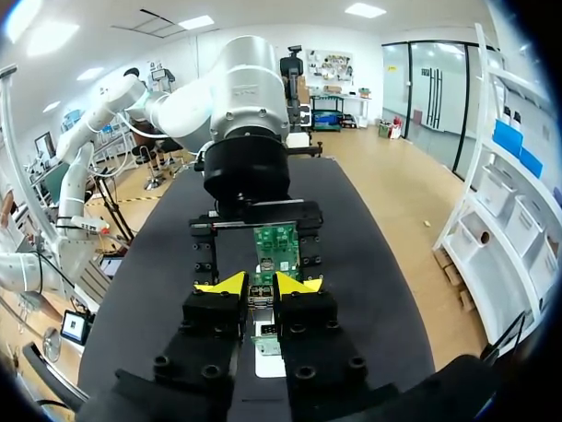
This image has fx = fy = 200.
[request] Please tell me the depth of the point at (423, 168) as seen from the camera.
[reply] I'd estimate 226 centimetres.
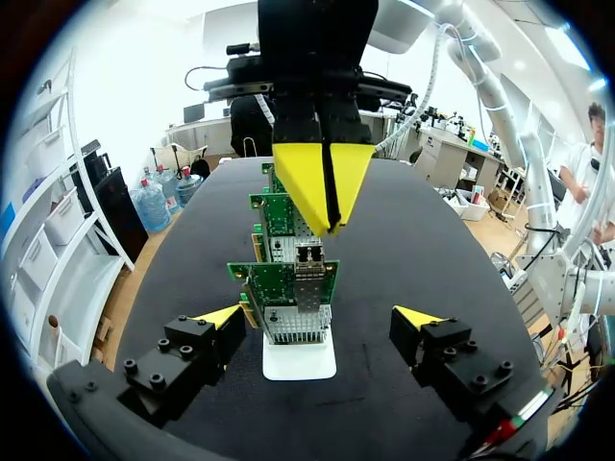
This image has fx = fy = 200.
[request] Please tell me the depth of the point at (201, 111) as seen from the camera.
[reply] I'd estimate 194 centimetres.
